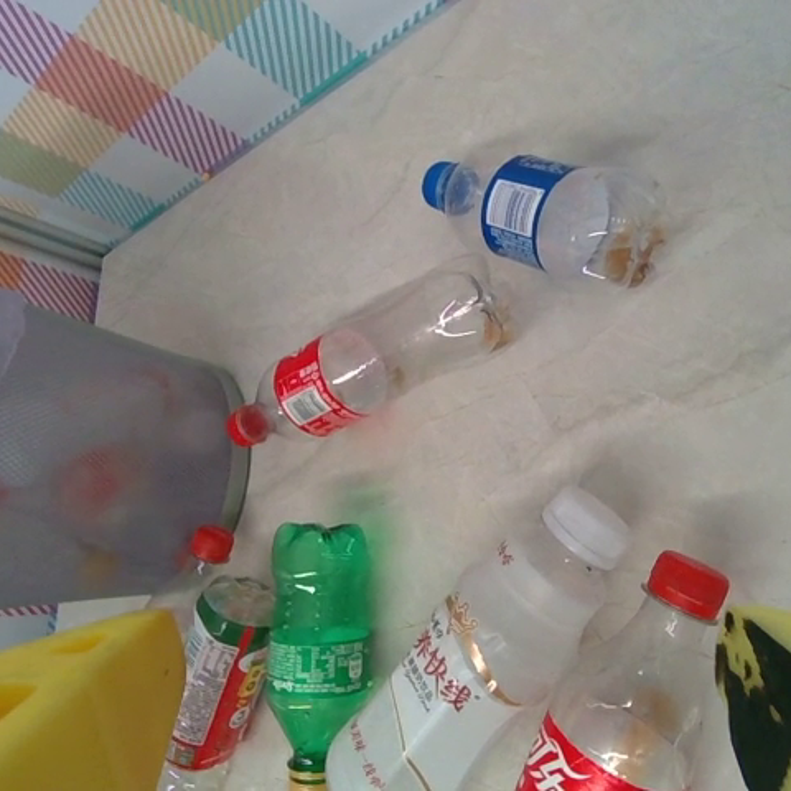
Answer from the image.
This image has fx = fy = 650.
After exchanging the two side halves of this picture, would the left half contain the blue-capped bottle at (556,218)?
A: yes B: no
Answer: A: yes
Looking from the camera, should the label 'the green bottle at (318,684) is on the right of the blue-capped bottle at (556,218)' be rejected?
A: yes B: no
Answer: A: yes
